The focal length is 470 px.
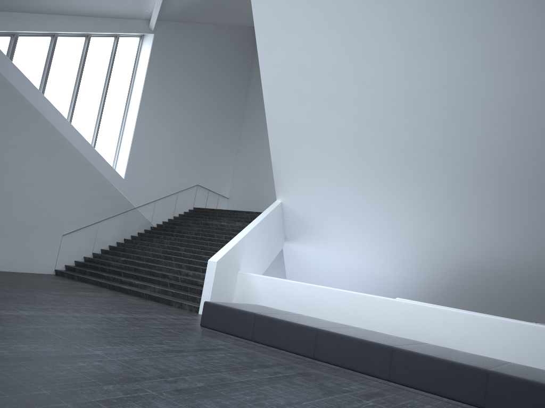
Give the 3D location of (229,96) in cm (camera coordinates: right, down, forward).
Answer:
(-224, -563, 2464)

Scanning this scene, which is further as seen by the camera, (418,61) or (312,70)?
(312,70)

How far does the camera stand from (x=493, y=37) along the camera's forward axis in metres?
8.37

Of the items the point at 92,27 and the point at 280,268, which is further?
the point at 280,268

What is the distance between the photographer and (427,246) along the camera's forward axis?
1309cm

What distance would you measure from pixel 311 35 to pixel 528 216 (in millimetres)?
6339

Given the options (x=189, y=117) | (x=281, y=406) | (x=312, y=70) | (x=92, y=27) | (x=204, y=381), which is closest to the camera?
(x=281, y=406)

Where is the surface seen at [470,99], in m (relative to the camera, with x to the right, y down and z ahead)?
(3.95, -2.09, 9.43)

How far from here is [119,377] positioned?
15.3ft

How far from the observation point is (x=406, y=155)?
452 inches

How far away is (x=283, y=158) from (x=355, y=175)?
2770 mm

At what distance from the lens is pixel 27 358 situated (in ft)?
15.8

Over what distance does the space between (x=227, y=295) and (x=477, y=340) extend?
5983 mm

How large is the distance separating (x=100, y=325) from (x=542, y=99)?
8503mm

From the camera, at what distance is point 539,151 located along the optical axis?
29.9 ft

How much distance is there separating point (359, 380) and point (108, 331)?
370cm

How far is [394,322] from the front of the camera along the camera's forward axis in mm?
9966

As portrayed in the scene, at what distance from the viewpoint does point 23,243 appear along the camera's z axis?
13922 millimetres

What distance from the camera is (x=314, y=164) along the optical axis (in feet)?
46.5

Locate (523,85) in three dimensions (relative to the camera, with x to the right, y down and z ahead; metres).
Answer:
(4.54, -2.14, 8.55)

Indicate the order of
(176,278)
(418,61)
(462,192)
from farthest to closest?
(176,278)
(462,192)
(418,61)

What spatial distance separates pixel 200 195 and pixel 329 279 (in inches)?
323

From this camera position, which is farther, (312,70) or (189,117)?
(189,117)
